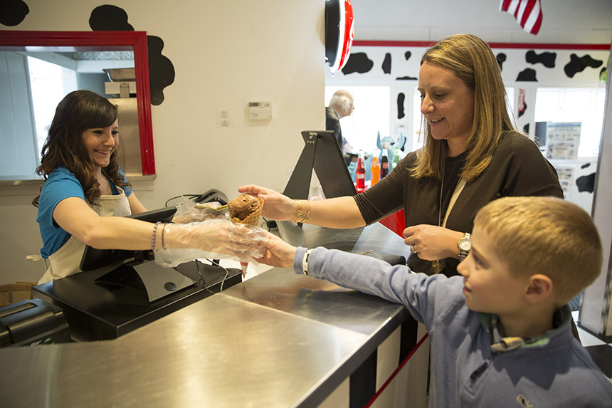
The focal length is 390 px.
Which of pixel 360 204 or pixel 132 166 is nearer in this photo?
pixel 360 204

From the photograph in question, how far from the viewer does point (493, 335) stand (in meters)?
0.90

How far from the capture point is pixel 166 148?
3.52 m

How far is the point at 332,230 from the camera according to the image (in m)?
2.05

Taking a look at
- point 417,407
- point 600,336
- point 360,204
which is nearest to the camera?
point 417,407

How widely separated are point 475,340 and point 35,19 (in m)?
3.91

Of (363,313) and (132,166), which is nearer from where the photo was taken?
(363,313)

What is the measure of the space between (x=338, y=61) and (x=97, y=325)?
10.0 ft

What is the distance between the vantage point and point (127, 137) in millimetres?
3594

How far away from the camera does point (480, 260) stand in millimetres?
870

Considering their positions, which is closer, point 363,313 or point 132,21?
point 363,313

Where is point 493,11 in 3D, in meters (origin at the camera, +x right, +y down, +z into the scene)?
(2.85, -2.92, 5.91)

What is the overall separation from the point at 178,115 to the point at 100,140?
1.76 m

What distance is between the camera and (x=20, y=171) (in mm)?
3791

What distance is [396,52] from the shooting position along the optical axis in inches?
231

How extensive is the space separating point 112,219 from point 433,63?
1245 millimetres

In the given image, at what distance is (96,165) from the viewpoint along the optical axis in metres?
1.87

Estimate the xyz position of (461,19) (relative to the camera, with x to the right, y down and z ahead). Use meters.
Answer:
(2.36, -2.80, 5.91)

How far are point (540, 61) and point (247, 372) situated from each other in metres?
7.00

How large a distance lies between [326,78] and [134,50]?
127 inches

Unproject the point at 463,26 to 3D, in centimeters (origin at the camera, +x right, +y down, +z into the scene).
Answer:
(241, -271, 595)

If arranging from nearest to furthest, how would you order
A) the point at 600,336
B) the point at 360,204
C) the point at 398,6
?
the point at 360,204
the point at 600,336
the point at 398,6

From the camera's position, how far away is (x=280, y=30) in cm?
344
